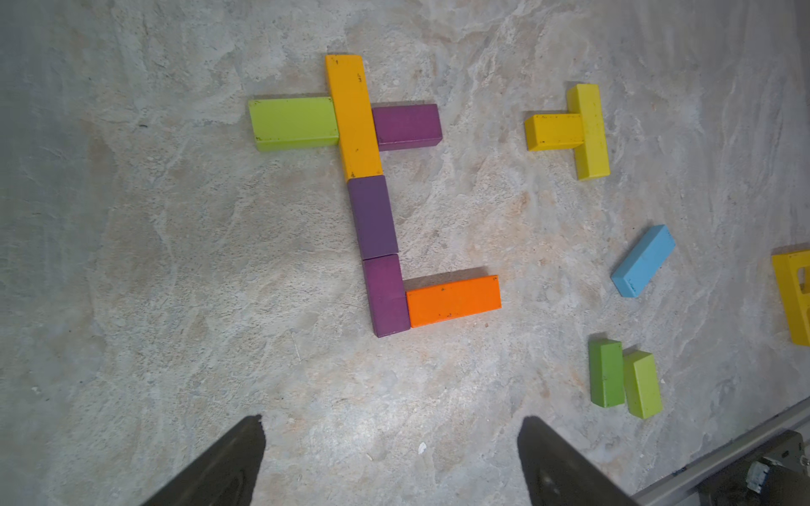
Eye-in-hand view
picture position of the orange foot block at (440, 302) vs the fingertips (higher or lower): higher
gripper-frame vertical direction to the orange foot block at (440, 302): down
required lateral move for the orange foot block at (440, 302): right
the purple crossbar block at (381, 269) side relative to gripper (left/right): left
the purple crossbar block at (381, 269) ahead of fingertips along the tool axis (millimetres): 133
